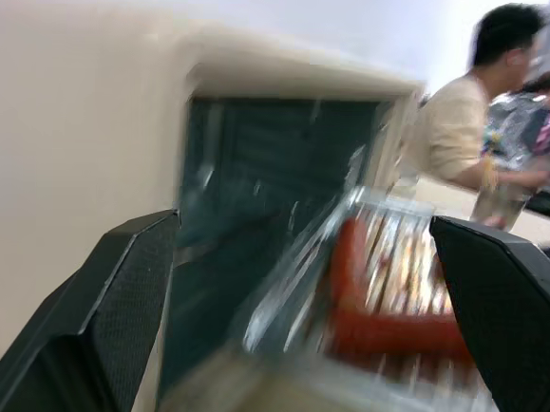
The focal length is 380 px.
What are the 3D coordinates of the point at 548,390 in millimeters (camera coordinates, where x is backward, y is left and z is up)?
(-61, -45, -31)

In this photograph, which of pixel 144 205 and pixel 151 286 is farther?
pixel 144 205

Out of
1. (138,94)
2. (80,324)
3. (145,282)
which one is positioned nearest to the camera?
(80,324)

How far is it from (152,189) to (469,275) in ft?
0.308

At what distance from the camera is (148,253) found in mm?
81

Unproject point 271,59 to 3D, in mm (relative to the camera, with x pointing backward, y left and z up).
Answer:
(-133, 1, 53)

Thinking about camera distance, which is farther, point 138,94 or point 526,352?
point 138,94

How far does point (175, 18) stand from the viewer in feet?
0.347

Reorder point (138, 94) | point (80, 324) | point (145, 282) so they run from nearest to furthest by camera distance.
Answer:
1. point (80, 324)
2. point (145, 282)
3. point (138, 94)

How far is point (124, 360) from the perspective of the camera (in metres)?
0.069

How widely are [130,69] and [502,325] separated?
116 millimetres

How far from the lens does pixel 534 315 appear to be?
0.064m

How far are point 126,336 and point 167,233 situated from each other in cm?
3.1

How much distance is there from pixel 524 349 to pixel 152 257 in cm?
7.5

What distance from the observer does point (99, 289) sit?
0.063 metres

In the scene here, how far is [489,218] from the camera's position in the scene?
2.104 ft

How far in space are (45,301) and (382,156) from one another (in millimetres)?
379

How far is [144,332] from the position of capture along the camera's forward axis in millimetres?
78

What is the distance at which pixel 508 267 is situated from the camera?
0.233ft

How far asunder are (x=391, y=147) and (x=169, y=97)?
0.326 m

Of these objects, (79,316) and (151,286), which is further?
(151,286)

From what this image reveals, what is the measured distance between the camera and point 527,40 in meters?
0.983

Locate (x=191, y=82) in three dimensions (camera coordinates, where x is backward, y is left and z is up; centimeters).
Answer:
(-10.8, 2.4, 3.6)
